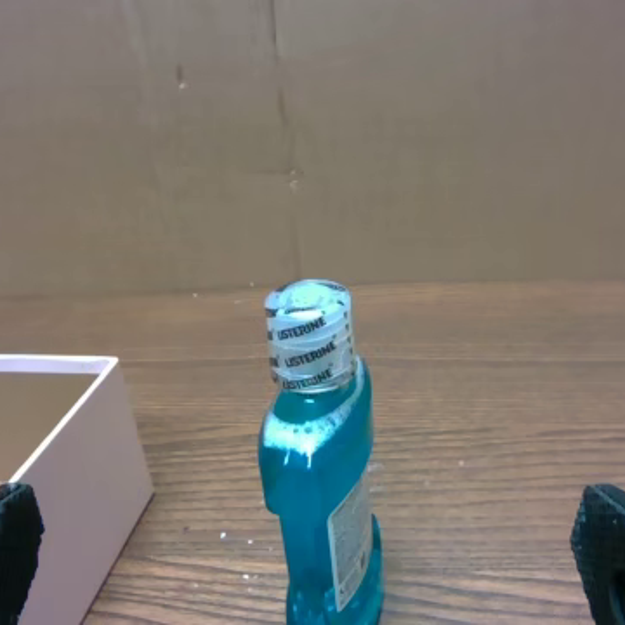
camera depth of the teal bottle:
20 centimetres
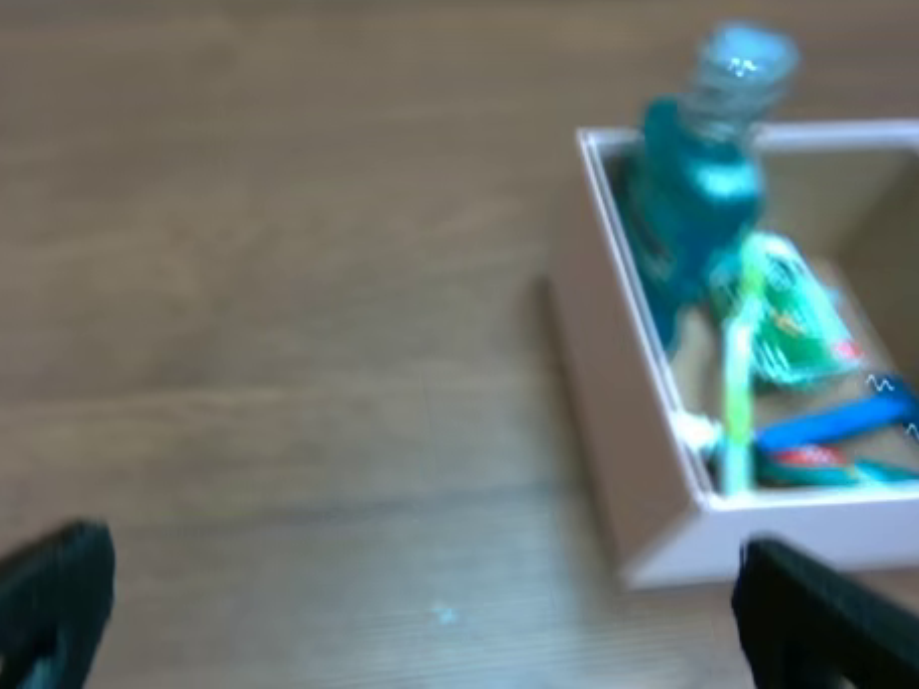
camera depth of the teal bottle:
26 centimetres
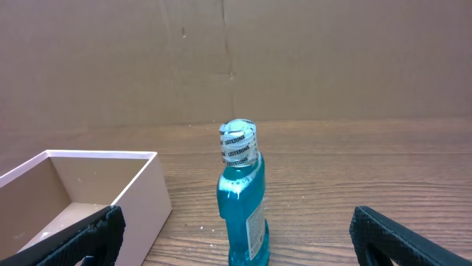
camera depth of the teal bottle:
20 centimetres
